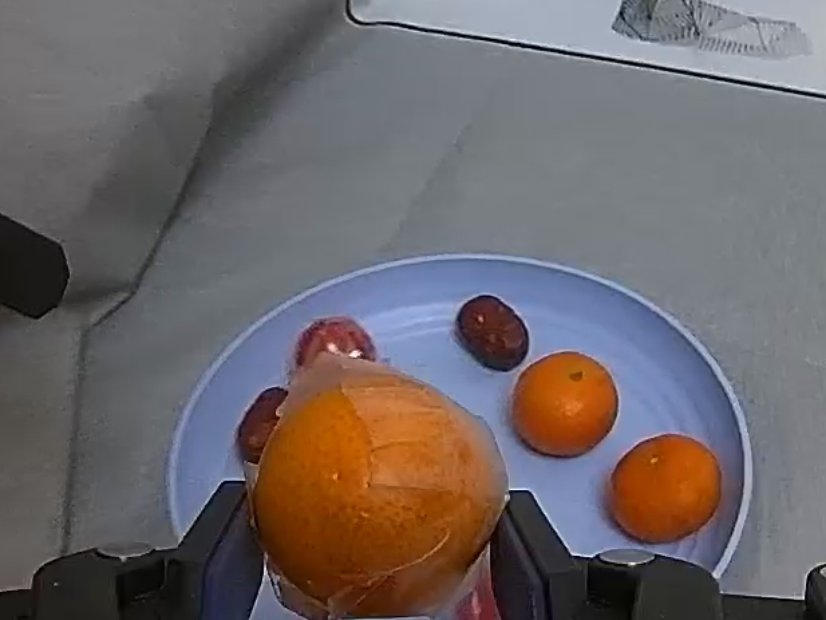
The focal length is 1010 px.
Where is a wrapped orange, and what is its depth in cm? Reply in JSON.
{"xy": [375, 501], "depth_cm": 12.6}
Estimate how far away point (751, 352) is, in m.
0.383
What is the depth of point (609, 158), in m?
0.494
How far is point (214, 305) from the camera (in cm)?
43.8
